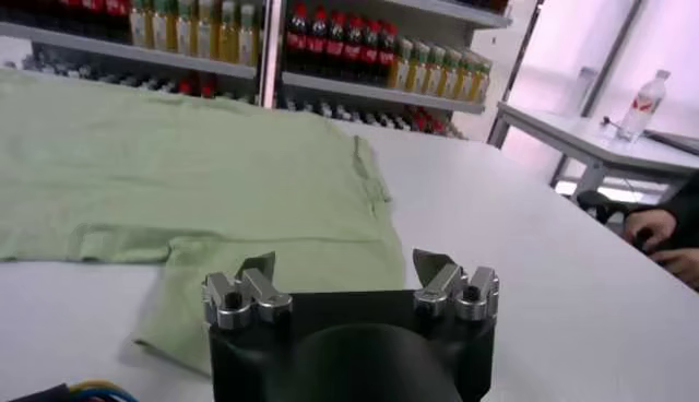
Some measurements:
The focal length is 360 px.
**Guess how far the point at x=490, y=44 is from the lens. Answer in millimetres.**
Close to 1568mm.

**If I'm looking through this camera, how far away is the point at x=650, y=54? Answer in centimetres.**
It's 225.9cm away.

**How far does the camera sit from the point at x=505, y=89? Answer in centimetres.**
Roughly 174.2cm.

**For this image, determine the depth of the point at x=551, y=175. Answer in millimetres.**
The camera is 2681mm from the point at x=551, y=175.

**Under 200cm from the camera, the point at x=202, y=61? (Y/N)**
Y

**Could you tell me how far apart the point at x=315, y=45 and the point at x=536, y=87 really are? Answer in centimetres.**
roughly 171.9cm

